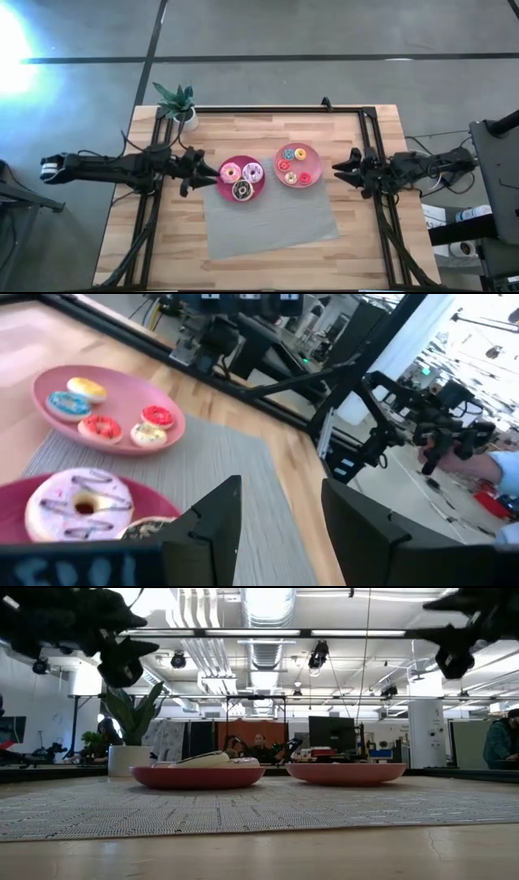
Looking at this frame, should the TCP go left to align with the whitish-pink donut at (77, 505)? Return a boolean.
True
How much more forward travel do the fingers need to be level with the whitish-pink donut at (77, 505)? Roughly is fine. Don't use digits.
Ninety-nine millimetres
